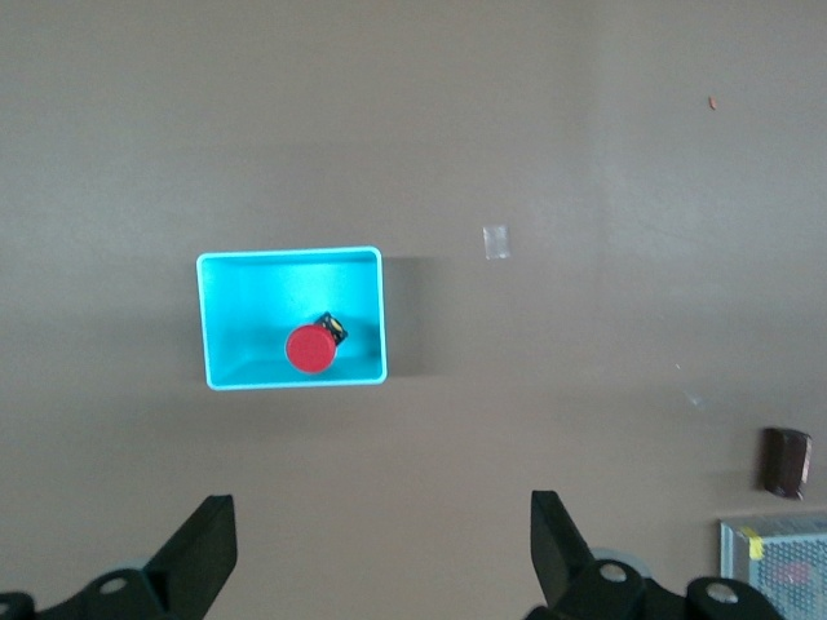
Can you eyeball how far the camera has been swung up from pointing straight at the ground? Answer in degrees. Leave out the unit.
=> 6
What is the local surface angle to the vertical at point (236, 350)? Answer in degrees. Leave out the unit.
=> 7
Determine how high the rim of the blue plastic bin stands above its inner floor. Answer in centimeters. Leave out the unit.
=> 6.9
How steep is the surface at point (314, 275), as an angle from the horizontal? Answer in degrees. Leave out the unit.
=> 1
